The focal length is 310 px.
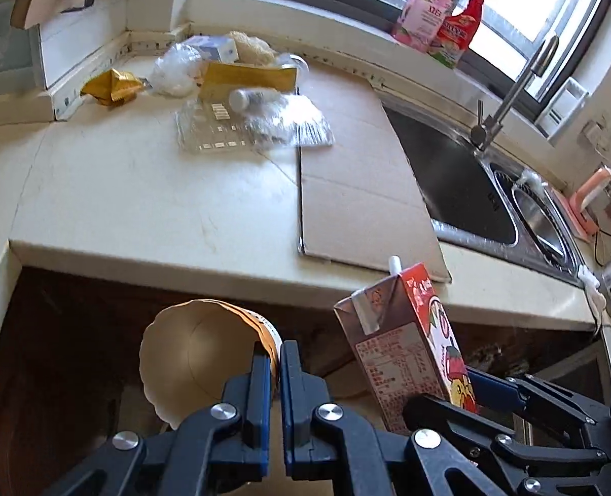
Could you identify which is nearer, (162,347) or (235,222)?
(162,347)

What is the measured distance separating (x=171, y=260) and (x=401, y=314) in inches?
6.70

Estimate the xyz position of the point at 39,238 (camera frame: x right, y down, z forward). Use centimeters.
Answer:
(-21.4, -1.2, 18.7)

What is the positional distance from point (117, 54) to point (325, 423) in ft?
1.907

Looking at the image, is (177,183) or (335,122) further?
(335,122)

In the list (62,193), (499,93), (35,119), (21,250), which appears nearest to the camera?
(21,250)

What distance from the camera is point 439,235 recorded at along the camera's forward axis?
34.8 cm

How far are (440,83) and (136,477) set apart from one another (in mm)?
829

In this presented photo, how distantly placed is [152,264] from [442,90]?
0.748m

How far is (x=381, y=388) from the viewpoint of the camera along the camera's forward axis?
13.4 cm

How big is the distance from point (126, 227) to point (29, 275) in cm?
13.2

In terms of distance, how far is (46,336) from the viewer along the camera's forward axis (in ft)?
0.911

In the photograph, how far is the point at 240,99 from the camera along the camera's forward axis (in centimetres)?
30.2

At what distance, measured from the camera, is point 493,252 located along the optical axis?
14.86 inches

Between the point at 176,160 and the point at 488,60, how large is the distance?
0.932 m

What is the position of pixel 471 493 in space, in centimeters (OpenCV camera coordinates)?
(4.1, 5.4, 4.7)

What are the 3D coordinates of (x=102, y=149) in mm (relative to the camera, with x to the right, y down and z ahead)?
(-205, -107, 262)

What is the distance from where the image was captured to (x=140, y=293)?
0.272m

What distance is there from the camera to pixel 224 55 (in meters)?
0.354

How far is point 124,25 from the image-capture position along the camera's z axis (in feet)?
1.256

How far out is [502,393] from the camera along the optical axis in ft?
0.454

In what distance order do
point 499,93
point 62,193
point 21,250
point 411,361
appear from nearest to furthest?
point 411,361 < point 21,250 < point 62,193 < point 499,93

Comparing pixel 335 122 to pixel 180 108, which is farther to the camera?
pixel 335 122
